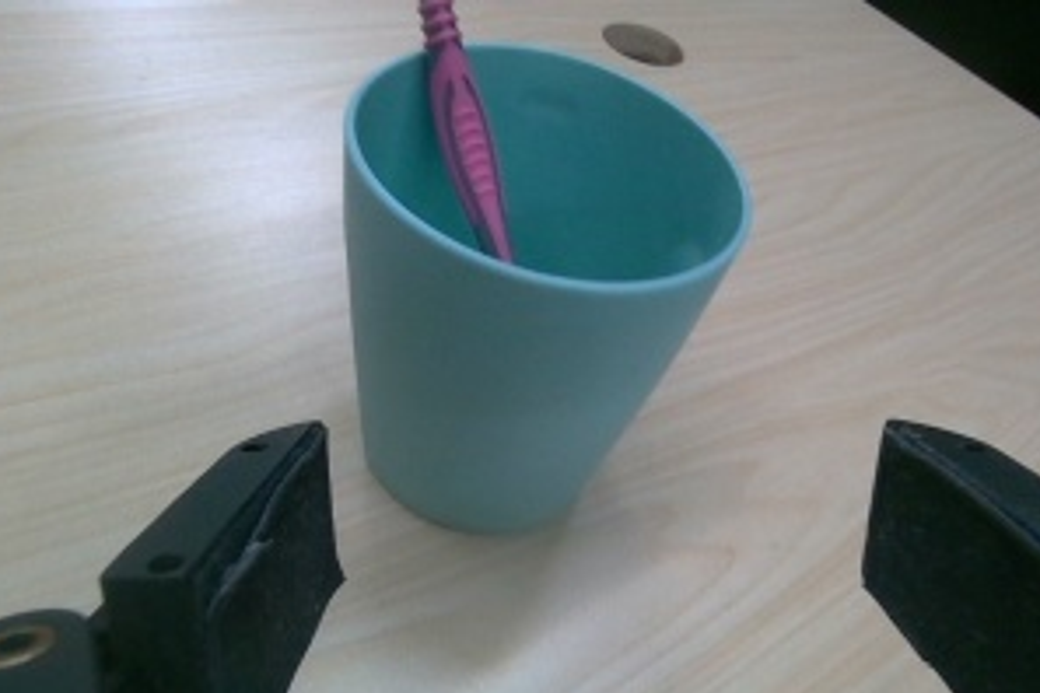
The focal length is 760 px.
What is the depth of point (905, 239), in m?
0.365
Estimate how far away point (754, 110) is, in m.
0.416
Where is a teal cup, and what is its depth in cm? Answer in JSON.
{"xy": [516, 351], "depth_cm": 14.7}
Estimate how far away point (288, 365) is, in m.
0.235
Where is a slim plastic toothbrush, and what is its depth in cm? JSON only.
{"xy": [467, 138], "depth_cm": 17.5}
